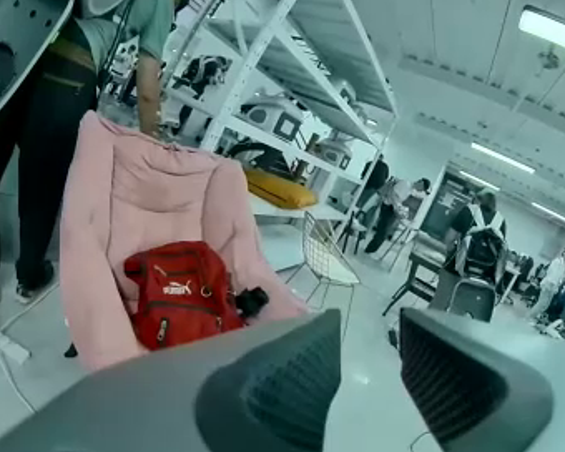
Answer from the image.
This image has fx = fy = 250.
[request] Range to the spot at [416, 383]?
[reply] 0.09 m.
[request] Give the depth of the spot at [525, 143] relative to the camera.
[reply] 2.60 m.
[request] Which is farther away in this picture, the spot at [270, 7] or the spot at [534, 220]?
[reply] The spot at [534, 220].
